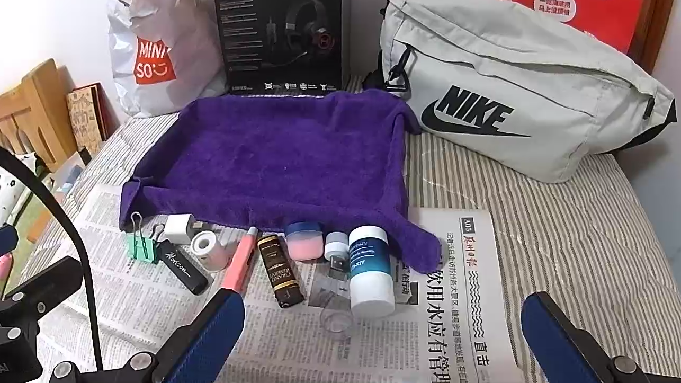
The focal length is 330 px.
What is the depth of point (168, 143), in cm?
38.3
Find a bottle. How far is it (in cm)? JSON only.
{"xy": [372, 270], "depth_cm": 25.9}
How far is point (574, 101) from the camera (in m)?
0.319
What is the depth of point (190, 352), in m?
0.068
